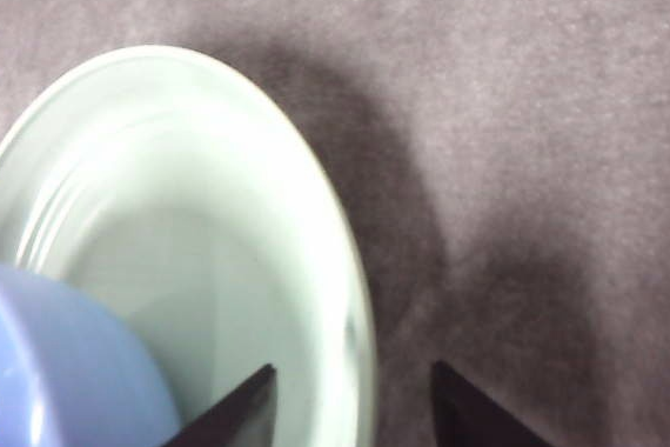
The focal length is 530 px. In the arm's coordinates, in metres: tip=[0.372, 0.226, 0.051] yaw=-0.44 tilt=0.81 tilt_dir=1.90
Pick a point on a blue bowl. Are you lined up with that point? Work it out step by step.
Blue bowl: pixel (68, 401)
Going straight down, the gripper lands at: (379, 379)
Error right in the picture ≈ -0.048 m
Error up in the picture ≈ -0.005 m
Picture right, in the arm's axes = (cos(yaw), sin(yaw)) = (cos(-0.44), sin(-0.44)) = (0.905, -0.426)
Picture up, in the arm's axes = (-sin(yaw), cos(yaw)) = (0.426, 0.905)
Move = error right × picture right + error up × picture up = -0.048 × (0.905, -0.426) + (-0.005) × (0.426, 0.905) = (-0.046, 0.016) m
Target = tip + move = (0.372, 0.226) + (-0.046, 0.016) = (0.326, 0.242) m
Distance to move = √((-0.046)² + 0.016²) = 0.049 m
Lined up (within 0.02 m)? 0.049 ≥ 0.02, so no
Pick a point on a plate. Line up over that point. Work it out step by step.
Plate: pixel (152, 185)
Going straight down, the gripper lands at: (379, 379)
Error right in the picture ≈ -0.093 m
Error up in the picture ≈ 0.063 m
Picture right, in the arm's axes = (cos(yaw), sin(yaw)) = (cos(-0.44), sin(-0.44)) = (0.905, -0.426)
Picture up, in the arm's axes = (-sin(yaw), cos(yaw)) = (0.426, 0.905)
Move = error right × picture right + error up × picture up = -0.093 × (0.905, -0.426) + 0.063 × (0.426, 0.905) = (-0.057, 0.097) m
Target = tip + move = (0.372, 0.226) + (-0.057, 0.097) = (0.315, 0.323) m
Distance to move = √((-0.057)² + 0.097²) = 0.113 m
Lined up before moving (within 0.02 m)? 0.113 ≥ 0.02, so no
